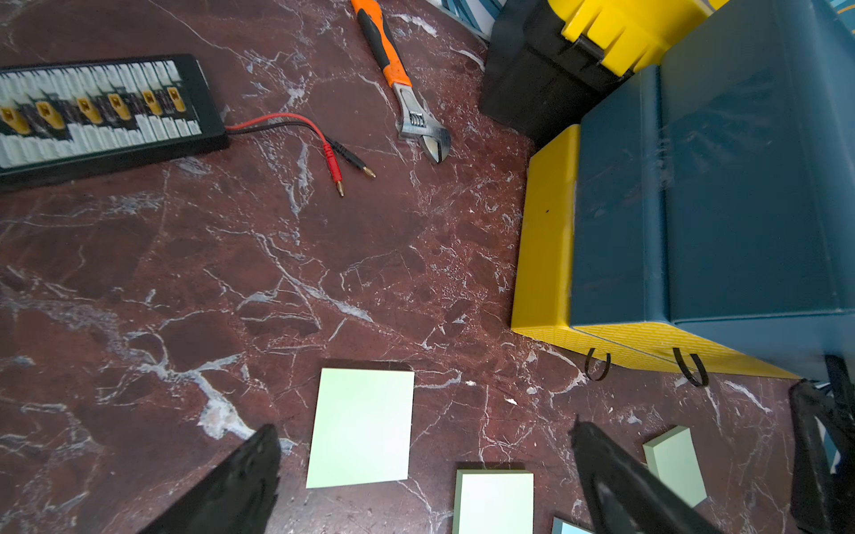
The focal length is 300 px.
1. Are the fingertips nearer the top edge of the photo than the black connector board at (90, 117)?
no
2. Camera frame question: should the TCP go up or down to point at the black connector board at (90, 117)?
up
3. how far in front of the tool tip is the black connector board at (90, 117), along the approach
159 millimeters
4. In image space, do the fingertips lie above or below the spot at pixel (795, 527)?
above
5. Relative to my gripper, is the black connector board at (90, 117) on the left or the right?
left
